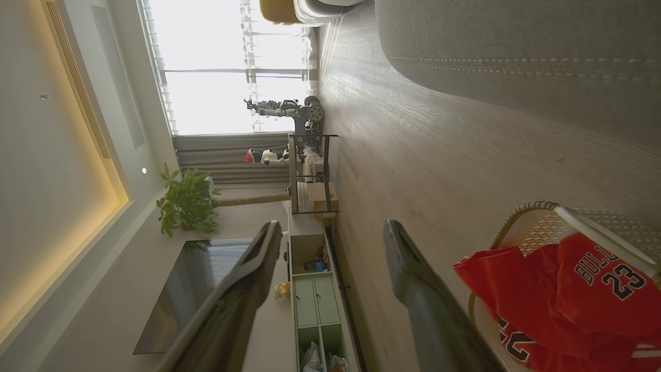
What's the as-the-crow-flies distance from the low cabinet seen at (315, 306) to the plant seen at (186, 203)? (in feet) Number only. Answer: 8.6
In this image, is the clothing seen at (571, 297) over 0.6ft away from the camera? Answer yes or no. Answer: Yes.
Depth reading at the plant seen at (186, 203)? (in feet) Number only. Answer: 11.5
How far would I have to move to get from the TV seen at (194, 281) to the point at (363, 125) in a straight line? (in feet) Number only. Answer: 7.5
Not the pixel distance, the real one: how far is the clothing seen at (571, 297) from the point at (141, 292)? (in feet) Number only. Answer: 10.8
Tell me whether the low cabinet seen at (315, 306) is closer to the camera than the point at (141, 292). Answer yes or no. Answer: Yes.
Give me the range from the camera to the TV seen at (194, 281). (in feet) Number only. Answer: 8.6
At what distance from the camera does the point at (455, 211) appear? (in feet) Number only. Answer: 2.5
